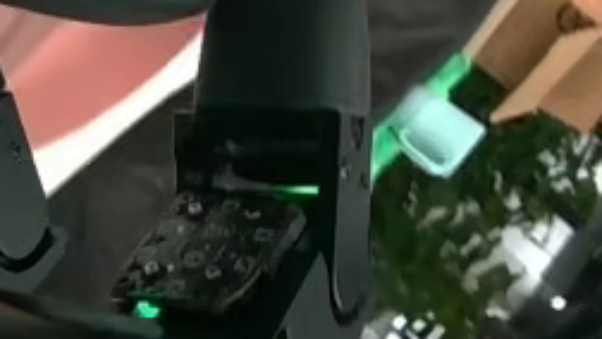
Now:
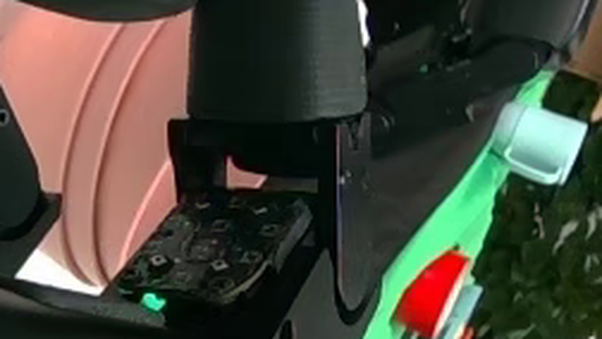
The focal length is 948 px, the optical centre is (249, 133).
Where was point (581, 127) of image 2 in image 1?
[479, 128]
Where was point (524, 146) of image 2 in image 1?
[420, 131]
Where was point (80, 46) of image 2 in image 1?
out of view
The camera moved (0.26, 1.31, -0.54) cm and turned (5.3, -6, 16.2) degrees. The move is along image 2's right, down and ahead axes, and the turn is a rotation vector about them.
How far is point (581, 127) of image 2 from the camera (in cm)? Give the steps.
In image 1: (479, 128)
Lens distortion: small
With the camera's turn undone = (479, 128) rotated by (-5.3, 6, -16.2) degrees = (588, 136)
Parallax in y = 136 − 127 = 9 px, too small to triangulate
Depth by eye ≈ 105.5 cm
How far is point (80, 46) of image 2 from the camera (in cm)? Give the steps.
In image 1: out of view, so can't triangulate
Depth by eye ≈ 33.9 cm
